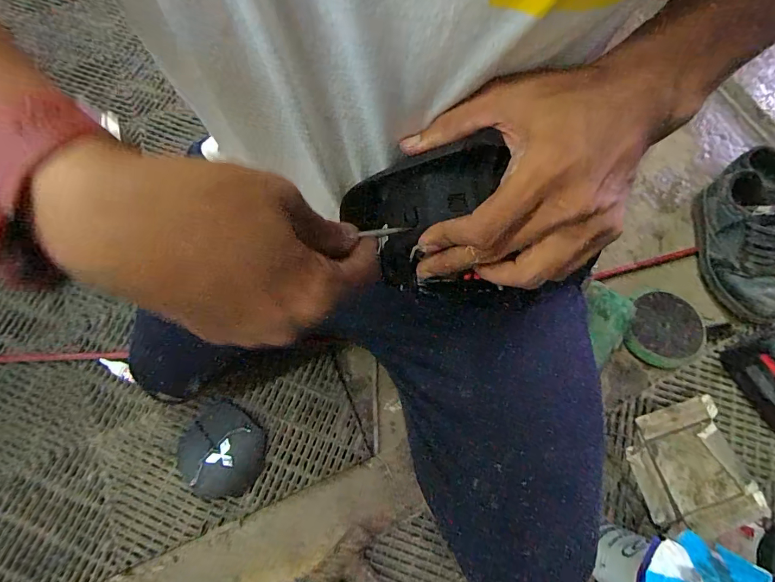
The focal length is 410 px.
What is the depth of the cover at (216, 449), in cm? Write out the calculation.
Opposite edges: (222, 398), (222, 499)
Physical size ≈ 15.9 cm
Size in the image = 499 − 398 = 101 px
Distance from the camera = focal length × physical size / size in the image = 410 × 15.9 / 101 = 64.5 cm
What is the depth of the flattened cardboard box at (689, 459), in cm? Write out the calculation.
Opposite edges: (664, 407), (719, 537)
Physical size ≈ 21.9 cm
Size in the image = √((719 − 664)² + (537 − 407)²) = 141 px
Distance from the camera = focal length × physical size / size in the image = 410 × 21.9 / 141 = 63.7 cm
